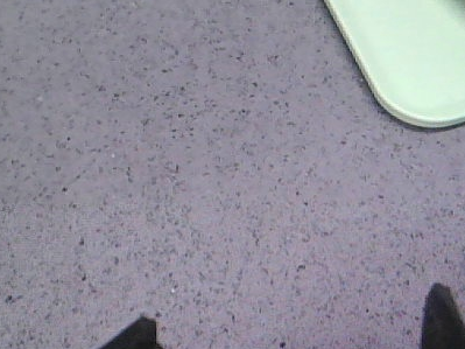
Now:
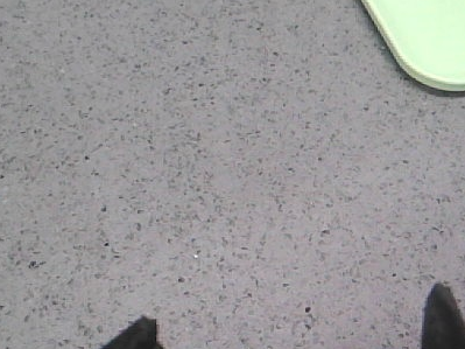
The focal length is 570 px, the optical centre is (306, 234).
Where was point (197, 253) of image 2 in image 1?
[174, 288]
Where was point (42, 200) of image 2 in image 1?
[19, 232]
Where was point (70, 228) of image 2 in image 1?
[47, 261]
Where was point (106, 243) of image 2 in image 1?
[83, 277]
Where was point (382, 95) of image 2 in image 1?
[360, 128]
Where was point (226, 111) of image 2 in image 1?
[205, 143]
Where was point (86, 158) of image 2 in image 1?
[64, 190]
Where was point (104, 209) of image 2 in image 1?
[82, 242]
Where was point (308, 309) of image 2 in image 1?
[283, 345]
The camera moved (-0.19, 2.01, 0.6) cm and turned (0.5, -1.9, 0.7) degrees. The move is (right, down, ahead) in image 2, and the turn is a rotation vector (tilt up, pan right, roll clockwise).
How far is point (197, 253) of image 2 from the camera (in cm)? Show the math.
Same point in image 1: (174, 288)
Lens distortion: small
With the camera's turn undone = (174, 288) rotated by (-0.5, 1.9, -0.7) degrees = (194, 294)
Disparity in y = 294 - 253 = 41 px
Pixels from centre = 294 - 234 = 60 px
Depth = (focal length * move down - pixels from centre * move ahead) / disparity = (570 * 2.01 - 60 * 0.6) / 41 = (1145.7 - 36) / 41 = 1109.7 / 41 = 27.1 cm
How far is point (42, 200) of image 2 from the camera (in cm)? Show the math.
Same point in image 1: (19, 232)
Lens distortion: small
With the camera's turn undone = (19, 232) rotated by (-0.5, 1.9, -0.7) degrees = (42, 240)
Disparity in y = 240 - 200 = 40 px
Pixels from centre = 240 - 234 = 6 px
Depth = (focal length * move down - pixels from centre * move ahead) / disparity = (570 * 2.01 - 6 * 0.6) / 40 = (1145.7 - 3.6) / 40 = 1142.1 / 40 = 28.6 cm
